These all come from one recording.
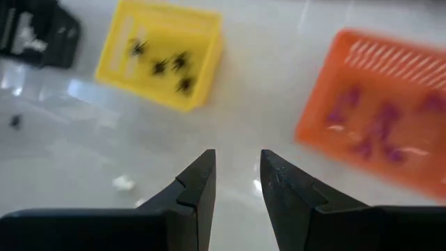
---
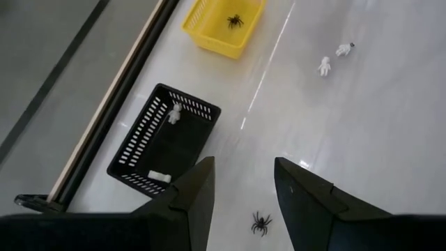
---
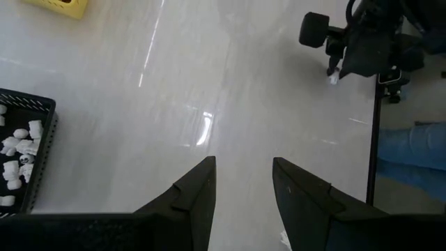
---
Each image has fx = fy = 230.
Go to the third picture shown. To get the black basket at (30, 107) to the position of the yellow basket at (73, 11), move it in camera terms 4.6 cm right, 13.0 cm up and 1.4 cm forward.
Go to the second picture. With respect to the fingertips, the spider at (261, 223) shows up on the right side of the frame.
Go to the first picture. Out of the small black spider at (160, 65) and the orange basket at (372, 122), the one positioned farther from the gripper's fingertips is the small black spider.
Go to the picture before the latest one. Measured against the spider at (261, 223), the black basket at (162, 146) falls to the left in the image.
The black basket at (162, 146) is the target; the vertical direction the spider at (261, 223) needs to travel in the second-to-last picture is up.
